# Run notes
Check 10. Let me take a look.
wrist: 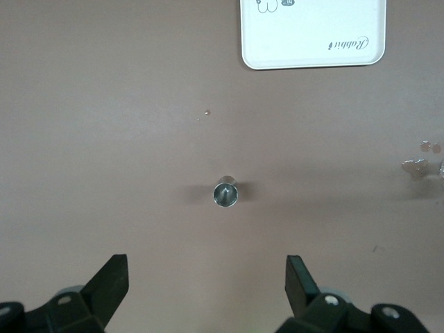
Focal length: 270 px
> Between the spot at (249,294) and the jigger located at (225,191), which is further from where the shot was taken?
The spot at (249,294)
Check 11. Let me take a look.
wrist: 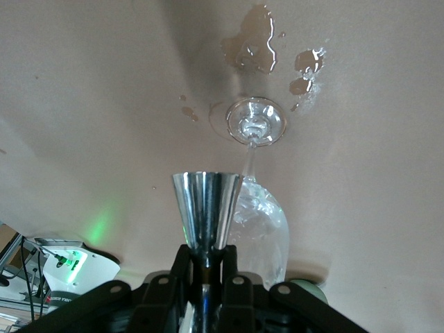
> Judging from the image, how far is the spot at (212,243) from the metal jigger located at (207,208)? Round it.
2 cm
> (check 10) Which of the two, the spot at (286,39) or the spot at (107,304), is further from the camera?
The spot at (286,39)
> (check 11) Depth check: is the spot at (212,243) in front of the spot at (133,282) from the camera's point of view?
Yes
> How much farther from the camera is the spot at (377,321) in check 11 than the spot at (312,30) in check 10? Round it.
23 cm
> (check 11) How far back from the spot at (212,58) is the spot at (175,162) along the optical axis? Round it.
13 cm
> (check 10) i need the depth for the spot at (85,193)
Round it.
63 cm
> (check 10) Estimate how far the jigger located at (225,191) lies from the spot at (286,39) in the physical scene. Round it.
36 cm
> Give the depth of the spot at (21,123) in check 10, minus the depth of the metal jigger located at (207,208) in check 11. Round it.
48 cm
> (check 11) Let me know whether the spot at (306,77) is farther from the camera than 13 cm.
Yes
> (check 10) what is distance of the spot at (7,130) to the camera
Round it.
62 cm
